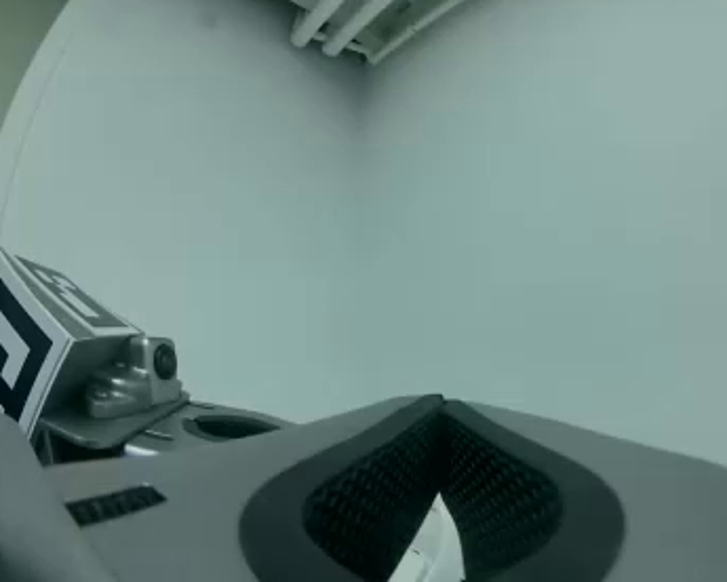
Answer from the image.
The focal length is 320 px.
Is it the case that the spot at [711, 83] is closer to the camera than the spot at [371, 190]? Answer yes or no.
Yes.

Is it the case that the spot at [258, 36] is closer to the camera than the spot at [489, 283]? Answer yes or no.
No.

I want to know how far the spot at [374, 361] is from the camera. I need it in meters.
Looks like 1.49 meters.

